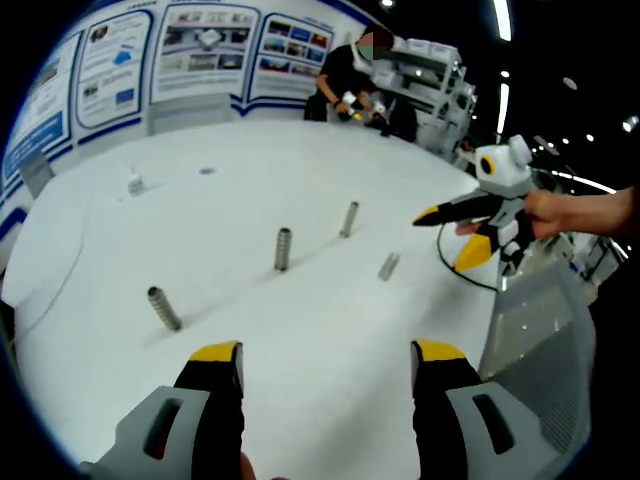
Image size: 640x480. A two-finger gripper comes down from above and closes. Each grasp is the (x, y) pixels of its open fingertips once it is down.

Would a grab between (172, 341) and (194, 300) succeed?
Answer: No

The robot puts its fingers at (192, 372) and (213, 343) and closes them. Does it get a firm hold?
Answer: No

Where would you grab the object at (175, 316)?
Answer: [[151, 309], [181, 314]]

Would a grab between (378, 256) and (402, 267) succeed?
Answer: Yes

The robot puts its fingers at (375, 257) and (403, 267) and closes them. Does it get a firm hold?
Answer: Yes

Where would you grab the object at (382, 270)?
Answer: [[374, 257], [403, 276]]

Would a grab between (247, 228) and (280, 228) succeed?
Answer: No

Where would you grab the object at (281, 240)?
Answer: [[274, 244], [290, 260]]

